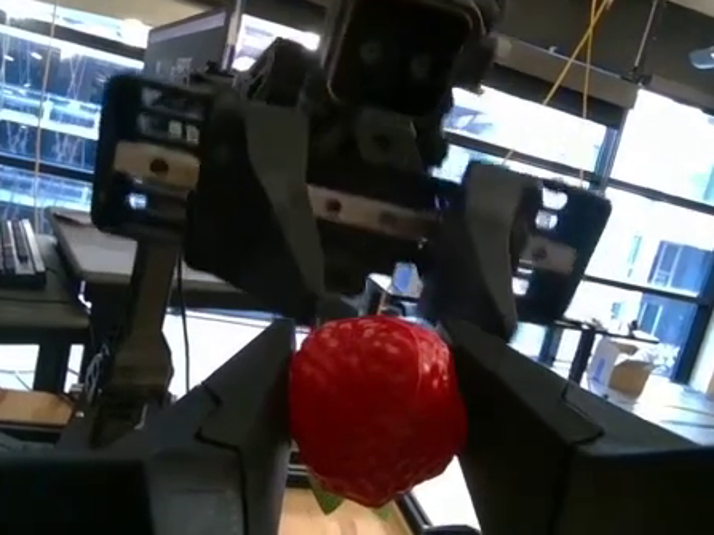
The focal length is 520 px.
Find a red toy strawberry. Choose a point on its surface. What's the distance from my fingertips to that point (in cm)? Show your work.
Where the fingertips would meet: at (374, 334), depth ≈ 10.9 cm
Red toy strawberry: at (376, 408), depth ≈ 8.1 cm
Forward = object depth - fingertip depth = 8.1 - 10.9 = -2.8 cm
Right of the fingertips ≈ -0.3 cm
Down from the fingertips ≈ 0.7 cm
Distance = √(forward² + right² + down²) = √((-2.8)² + (-0.3)² + 0.7²) = 2.9 cm
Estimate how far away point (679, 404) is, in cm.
431.6
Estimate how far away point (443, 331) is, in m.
0.098
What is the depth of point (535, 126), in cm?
396.5
